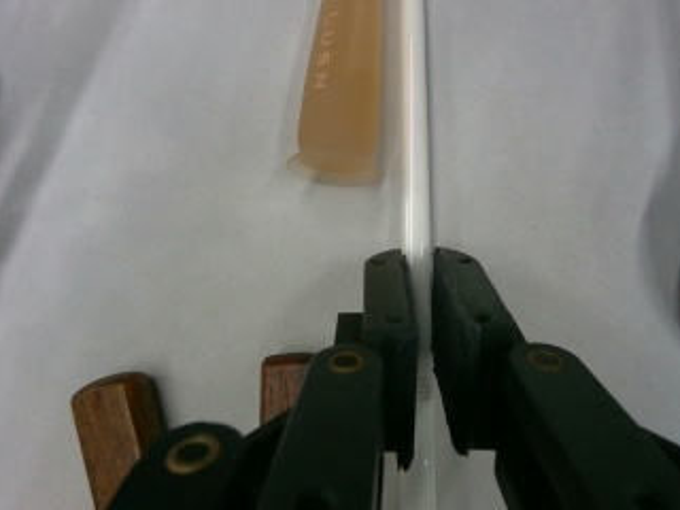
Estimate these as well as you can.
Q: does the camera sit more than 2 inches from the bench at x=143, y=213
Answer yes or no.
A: yes
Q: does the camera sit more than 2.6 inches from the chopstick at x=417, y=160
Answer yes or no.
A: yes
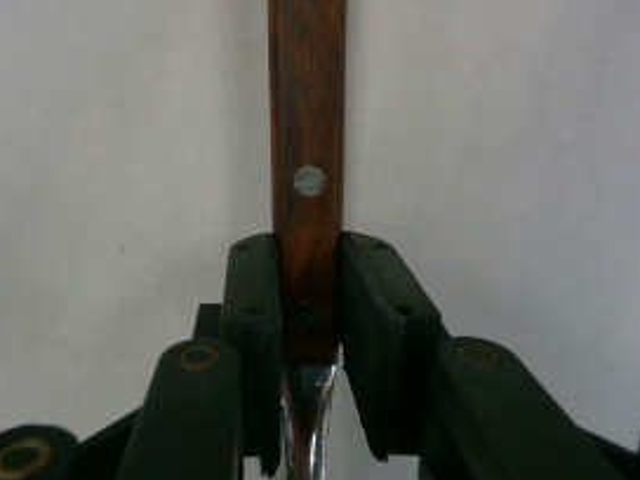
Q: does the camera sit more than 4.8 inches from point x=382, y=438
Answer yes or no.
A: no
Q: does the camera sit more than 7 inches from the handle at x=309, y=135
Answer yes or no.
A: no
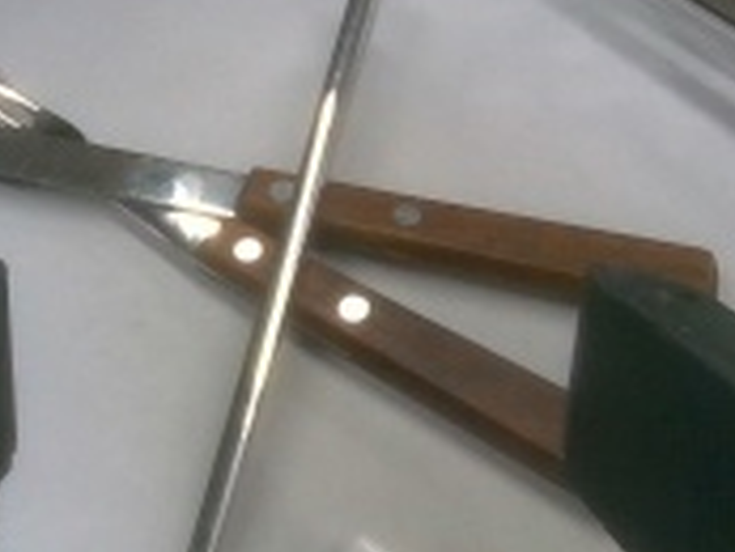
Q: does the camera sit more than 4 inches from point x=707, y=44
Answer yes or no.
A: yes
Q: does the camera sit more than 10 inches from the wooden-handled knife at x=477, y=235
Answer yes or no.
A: no
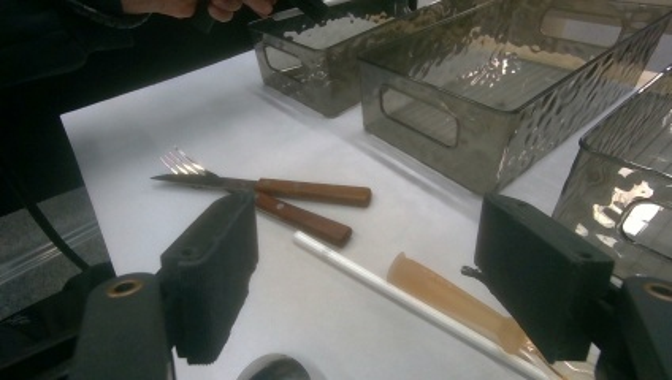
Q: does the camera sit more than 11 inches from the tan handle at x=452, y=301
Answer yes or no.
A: no
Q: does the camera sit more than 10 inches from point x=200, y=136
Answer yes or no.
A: yes
